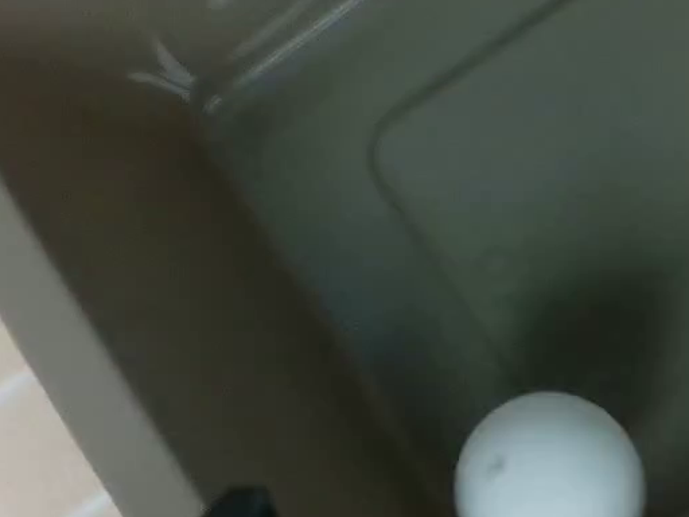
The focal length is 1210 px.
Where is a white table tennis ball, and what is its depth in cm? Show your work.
Pixel: (548, 466)
Edge pixels: (455, 489), (643, 489)
Apparent size = 643 − 455 = 188 px
True size ≈ 4.3 cm
Distance from the camera = focal length × true size / apparent size = 1210 × 4.3 / 188 = 27.7 cm
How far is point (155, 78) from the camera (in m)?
0.294
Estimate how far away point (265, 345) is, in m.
0.278
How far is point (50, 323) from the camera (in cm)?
23.1
